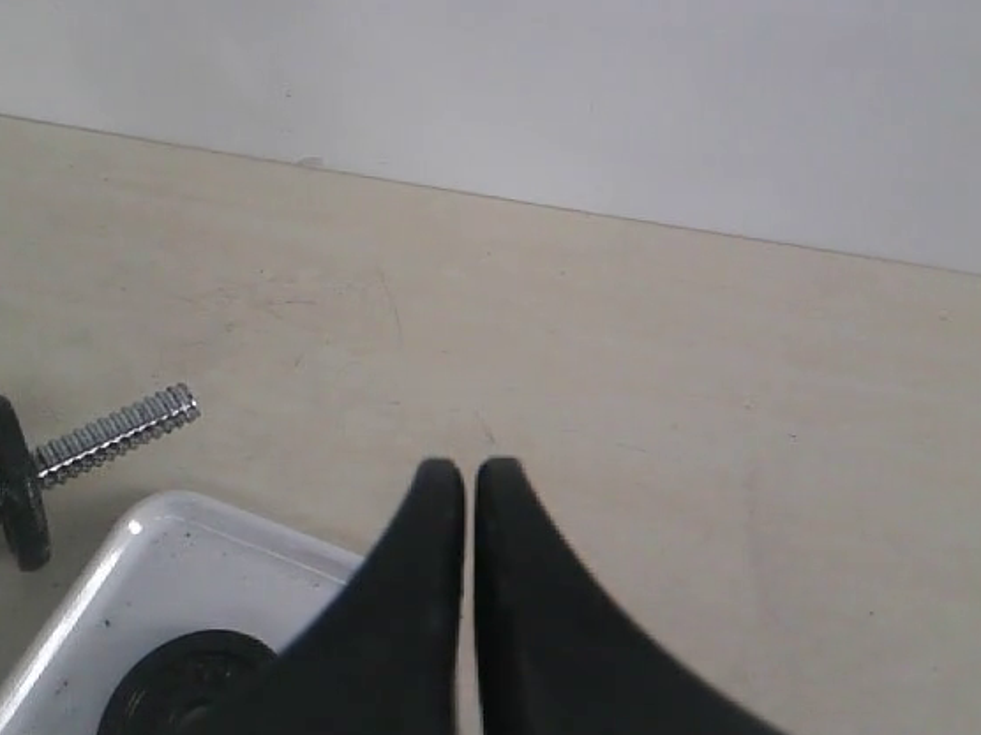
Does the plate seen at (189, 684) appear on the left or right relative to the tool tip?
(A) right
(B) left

B

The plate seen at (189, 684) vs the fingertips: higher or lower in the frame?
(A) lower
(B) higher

A

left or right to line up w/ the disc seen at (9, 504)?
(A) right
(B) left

B

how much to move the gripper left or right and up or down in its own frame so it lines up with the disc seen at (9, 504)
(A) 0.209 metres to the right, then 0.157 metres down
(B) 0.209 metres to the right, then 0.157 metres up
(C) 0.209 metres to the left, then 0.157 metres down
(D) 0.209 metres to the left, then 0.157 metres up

C

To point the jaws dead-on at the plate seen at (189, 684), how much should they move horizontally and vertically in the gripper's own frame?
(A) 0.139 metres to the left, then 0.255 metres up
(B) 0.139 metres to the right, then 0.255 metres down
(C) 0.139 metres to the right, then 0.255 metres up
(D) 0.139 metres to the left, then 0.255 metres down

D

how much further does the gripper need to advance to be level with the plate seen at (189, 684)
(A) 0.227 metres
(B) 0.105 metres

A

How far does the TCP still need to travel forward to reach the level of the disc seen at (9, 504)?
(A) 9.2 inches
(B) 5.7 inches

A

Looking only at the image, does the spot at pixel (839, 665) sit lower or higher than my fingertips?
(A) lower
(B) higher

A

